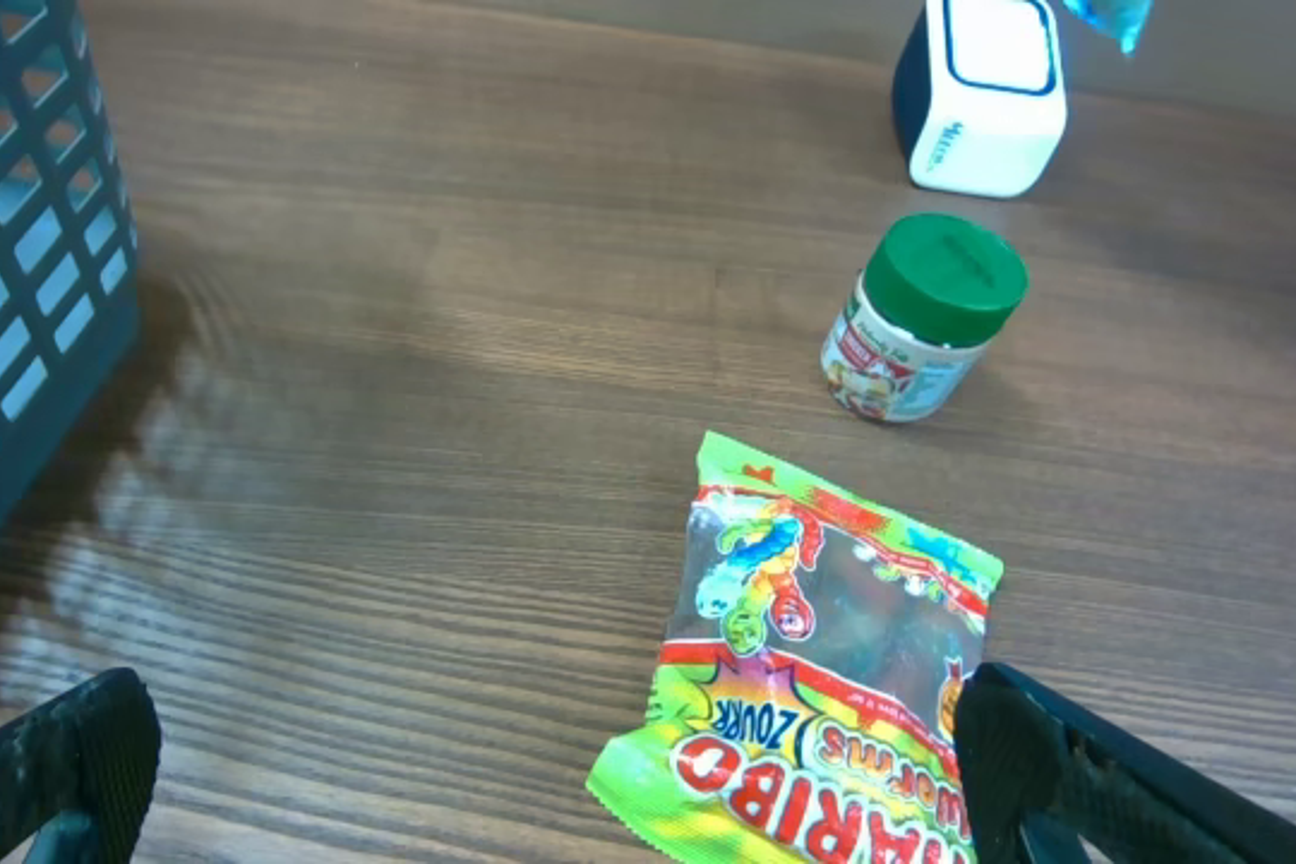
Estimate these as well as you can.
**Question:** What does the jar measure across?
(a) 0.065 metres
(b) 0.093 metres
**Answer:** a

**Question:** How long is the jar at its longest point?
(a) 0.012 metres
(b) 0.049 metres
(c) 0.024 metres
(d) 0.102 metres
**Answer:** d

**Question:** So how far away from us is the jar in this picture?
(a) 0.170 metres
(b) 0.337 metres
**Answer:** b

